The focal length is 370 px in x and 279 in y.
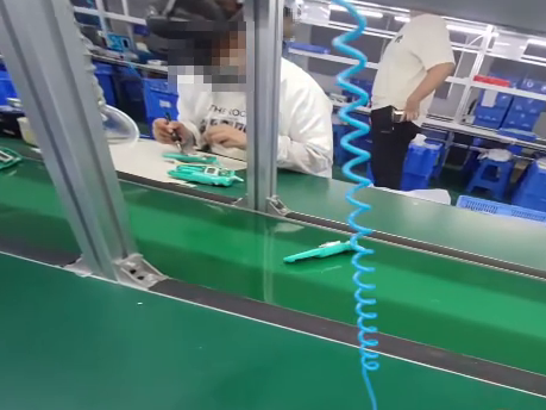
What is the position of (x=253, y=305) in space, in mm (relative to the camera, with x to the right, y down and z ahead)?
(-29, 168, 478)

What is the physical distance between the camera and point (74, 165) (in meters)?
0.450

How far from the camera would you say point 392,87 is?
206.2cm

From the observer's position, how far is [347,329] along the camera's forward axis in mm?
412

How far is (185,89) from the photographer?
4.113ft

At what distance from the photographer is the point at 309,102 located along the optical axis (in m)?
1.089

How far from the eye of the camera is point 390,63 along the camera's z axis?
2.068 meters

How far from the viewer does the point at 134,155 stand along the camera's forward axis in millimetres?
1087

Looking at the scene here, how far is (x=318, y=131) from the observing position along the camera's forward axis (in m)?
1.114

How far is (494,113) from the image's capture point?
5.362 m
